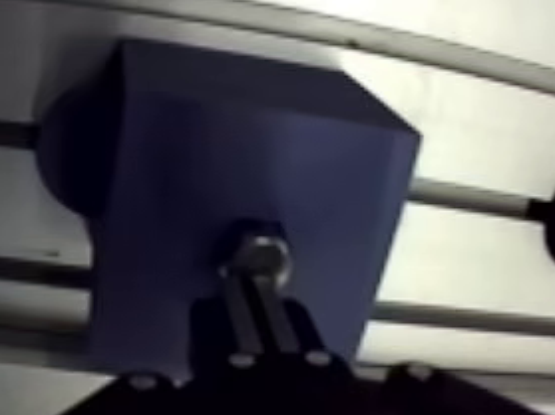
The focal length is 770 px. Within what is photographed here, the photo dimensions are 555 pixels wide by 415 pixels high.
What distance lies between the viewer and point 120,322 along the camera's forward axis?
0.635 ft

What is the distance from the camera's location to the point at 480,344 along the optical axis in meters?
0.310

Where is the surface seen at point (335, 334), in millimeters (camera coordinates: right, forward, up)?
(16, 206, -34)

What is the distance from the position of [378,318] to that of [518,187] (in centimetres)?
7.4

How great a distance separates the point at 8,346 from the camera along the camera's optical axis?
261mm

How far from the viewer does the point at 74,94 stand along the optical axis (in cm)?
23.4

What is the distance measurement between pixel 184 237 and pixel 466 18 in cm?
13.3

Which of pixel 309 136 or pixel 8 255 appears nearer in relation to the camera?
pixel 309 136

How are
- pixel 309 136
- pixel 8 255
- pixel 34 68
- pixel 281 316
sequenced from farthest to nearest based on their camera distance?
pixel 8 255 > pixel 34 68 > pixel 309 136 > pixel 281 316

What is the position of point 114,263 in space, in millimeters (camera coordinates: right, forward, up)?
(-40, 187, -14)

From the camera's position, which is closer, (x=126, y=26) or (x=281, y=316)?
(x=281, y=316)

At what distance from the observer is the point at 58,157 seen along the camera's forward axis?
234 millimetres

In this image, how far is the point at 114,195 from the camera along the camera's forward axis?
0.180m

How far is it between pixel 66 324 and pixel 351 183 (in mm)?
133

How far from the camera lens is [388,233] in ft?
0.655

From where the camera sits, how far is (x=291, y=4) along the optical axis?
240 mm

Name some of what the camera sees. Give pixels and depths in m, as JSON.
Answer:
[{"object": "steel bolt", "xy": [259, 255], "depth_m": 0.185}]

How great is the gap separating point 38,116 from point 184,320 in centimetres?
9.0
